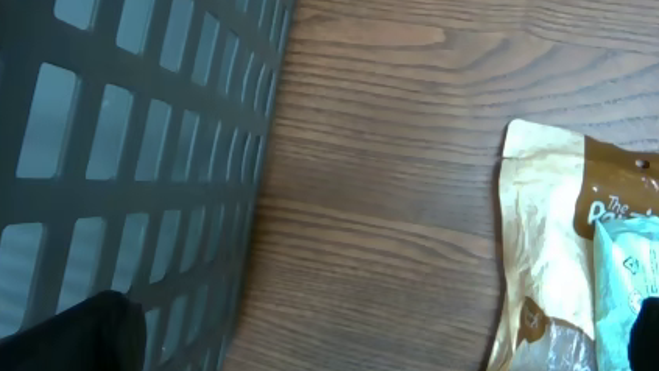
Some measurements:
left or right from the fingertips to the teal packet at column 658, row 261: right
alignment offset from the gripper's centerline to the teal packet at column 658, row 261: 138 millimeters to the right, 88 millimeters down
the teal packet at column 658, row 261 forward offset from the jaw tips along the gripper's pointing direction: 125 millimeters
